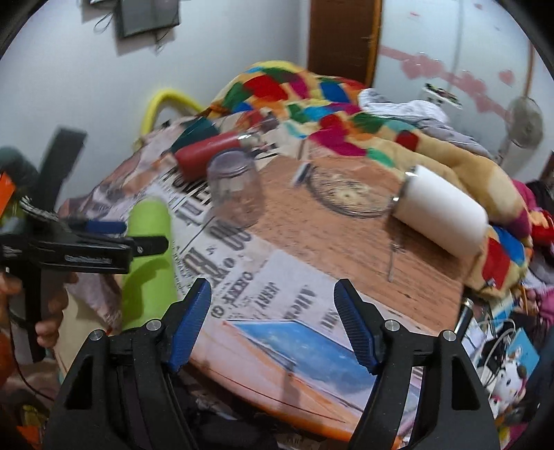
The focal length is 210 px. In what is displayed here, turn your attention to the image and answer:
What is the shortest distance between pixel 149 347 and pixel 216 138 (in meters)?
0.33

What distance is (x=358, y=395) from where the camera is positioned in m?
0.15

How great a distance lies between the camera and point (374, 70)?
1369 mm

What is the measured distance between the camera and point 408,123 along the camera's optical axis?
0.58 metres

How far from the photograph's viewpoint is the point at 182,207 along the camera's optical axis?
1.004ft

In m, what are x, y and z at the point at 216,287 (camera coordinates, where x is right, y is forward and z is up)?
(-0.060, 0.229, -0.065)

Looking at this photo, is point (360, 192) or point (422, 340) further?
point (360, 192)

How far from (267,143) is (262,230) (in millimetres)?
317

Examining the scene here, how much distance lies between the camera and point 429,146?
49.3 centimetres

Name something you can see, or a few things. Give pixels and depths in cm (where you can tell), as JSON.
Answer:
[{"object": "round glass lid", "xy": [346, 197]}, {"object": "table", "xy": [328, 224], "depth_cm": 27.3}, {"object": "colourful blanket", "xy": [328, 114], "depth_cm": 64.1}, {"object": "white cup", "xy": [440, 215], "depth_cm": 19.9}]

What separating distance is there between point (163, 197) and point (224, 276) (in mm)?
186

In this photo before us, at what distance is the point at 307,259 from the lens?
0.805 feet

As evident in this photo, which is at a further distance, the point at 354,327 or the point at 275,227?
the point at 275,227

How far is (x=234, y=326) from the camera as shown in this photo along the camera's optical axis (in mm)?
202

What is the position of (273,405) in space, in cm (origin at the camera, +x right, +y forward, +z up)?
(0.3, 15.2, -16.6)

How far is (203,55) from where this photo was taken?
1.11m

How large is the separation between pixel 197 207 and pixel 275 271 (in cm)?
15.4

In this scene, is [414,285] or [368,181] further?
[368,181]
